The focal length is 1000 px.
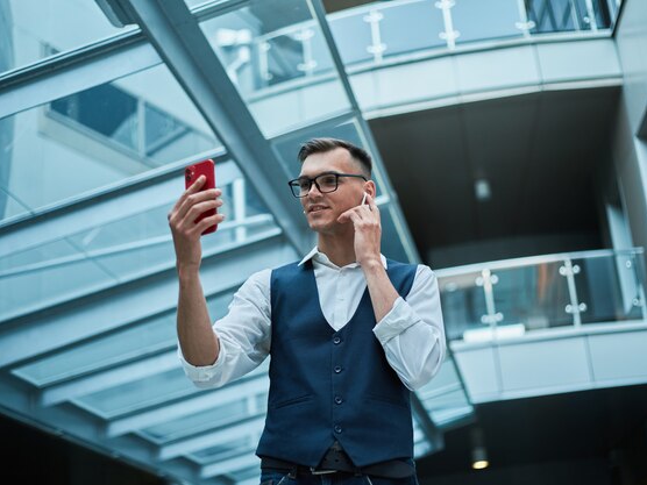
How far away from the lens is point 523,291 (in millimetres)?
11432

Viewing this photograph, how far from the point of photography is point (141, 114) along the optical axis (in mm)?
5178

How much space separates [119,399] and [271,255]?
1.49 metres

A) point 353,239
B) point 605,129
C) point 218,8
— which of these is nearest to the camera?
point 353,239

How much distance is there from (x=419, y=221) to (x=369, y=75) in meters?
4.17

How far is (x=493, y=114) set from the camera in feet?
43.0

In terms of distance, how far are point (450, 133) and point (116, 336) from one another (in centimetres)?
802

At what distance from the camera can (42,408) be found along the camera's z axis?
6278mm

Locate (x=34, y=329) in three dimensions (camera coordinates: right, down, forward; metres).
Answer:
(-1.71, 0.52, 5.91)

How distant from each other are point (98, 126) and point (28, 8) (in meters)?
0.88

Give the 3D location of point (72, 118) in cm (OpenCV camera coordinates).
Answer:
(-125, -62, 496)

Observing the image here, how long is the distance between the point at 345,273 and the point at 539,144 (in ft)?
40.2

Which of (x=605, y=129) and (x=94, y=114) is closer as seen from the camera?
(x=94, y=114)

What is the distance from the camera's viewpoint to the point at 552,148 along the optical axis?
14.1 meters

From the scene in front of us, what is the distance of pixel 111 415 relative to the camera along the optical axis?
7054mm

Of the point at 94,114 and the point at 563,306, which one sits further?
the point at 563,306

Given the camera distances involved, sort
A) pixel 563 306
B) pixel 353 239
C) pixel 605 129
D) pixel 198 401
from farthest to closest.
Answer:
pixel 605 129 → pixel 563 306 → pixel 198 401 → pixel 353 239

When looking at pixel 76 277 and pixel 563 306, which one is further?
pixel 563 306

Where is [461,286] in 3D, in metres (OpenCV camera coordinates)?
(1.59, 0.51, 11.47)

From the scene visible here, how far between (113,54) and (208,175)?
3.05 meters

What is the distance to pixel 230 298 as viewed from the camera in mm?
6638

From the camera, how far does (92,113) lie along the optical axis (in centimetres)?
499

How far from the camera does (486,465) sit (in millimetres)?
14127
